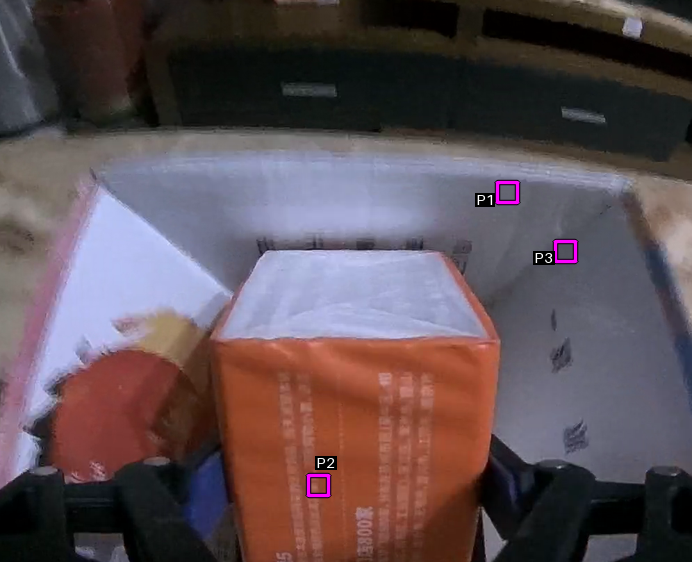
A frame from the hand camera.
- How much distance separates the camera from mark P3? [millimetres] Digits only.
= 196
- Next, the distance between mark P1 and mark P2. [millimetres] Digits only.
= 128
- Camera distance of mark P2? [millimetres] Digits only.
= 98
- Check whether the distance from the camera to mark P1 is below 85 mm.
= no
